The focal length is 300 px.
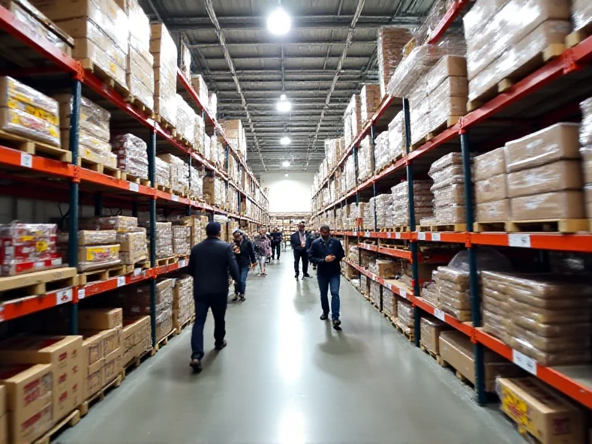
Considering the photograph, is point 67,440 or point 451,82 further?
point 451,82

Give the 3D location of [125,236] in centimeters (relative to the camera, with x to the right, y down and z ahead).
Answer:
(-209, 18, 368)

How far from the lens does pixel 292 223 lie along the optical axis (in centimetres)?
2781

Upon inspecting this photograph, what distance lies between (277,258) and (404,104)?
1402cm

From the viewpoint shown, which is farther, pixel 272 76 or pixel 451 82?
pixel 272 76

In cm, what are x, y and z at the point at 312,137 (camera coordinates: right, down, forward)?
(106, -543, 1934)

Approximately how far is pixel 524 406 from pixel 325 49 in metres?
10.3

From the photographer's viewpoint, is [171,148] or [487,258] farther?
[171,148]

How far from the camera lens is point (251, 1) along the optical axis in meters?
7.46

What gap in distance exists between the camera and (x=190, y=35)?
346 inches

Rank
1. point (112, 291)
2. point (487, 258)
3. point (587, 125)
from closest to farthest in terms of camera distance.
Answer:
point (587, 125) → point (487, 258) → point (112, 291)

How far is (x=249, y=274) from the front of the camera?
1250 cm

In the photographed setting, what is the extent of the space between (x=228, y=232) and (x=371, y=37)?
24.1 feet

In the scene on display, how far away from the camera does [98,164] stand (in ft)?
10.6

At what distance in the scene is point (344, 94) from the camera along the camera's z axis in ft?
42.2

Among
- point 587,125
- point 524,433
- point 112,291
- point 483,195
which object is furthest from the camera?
point 112,291

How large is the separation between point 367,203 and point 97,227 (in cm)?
555

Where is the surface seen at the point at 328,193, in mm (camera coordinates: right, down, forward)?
(1454, -1272, 13580)

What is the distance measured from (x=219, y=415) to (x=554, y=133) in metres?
3.53

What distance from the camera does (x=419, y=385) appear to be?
130 inches

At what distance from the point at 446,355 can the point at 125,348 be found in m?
3.86

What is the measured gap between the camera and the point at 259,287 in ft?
30.5

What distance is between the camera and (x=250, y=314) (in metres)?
6.28
